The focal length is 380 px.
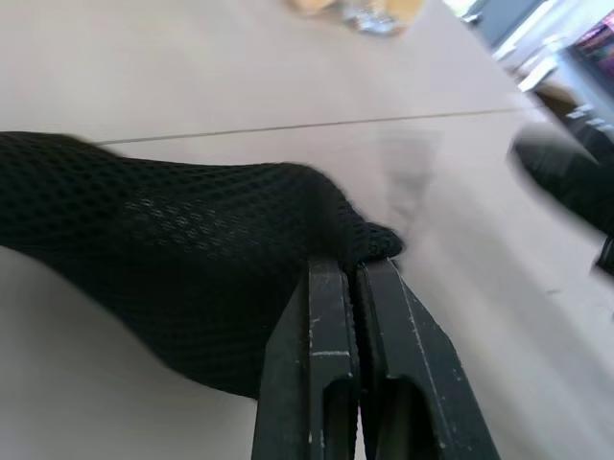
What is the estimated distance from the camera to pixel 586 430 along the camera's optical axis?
0.224 meters

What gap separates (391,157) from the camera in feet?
0.919

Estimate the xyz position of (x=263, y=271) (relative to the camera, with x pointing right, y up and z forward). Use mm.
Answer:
(-12, -11, 105)

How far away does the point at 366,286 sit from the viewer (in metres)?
0.073

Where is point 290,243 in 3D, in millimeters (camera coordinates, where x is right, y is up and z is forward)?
(-5, -4, 106)

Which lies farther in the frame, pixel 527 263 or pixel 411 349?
pixel 527 263

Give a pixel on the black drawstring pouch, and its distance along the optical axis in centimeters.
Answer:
(162, 249), 10.7 centimeters

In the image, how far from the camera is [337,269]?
76 mm

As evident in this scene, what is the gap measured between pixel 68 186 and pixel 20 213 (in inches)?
0.54

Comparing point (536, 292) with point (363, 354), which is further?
point (536, 292)

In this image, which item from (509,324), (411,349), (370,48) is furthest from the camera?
(370,48)

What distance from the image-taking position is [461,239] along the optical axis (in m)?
0.268

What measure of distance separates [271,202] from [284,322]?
55 mm

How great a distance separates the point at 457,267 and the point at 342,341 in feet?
0.683

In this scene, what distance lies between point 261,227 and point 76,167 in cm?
5.7

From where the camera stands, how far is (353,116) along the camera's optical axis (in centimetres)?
28.4

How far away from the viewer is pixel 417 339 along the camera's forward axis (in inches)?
2.48

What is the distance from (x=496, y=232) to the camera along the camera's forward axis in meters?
0.295
